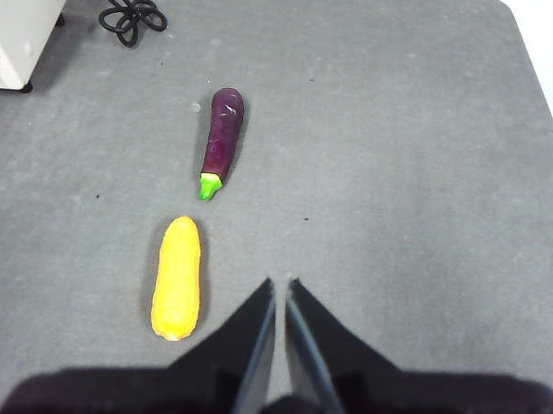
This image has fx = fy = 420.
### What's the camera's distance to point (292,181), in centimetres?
53.4 centimetres.

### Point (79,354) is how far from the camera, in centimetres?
40.4 centimetres.

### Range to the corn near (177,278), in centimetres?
40.9 centimetres.

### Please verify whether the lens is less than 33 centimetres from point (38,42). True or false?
False.

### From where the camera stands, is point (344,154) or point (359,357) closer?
Point (359,357).

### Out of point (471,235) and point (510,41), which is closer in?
Point (471,235).

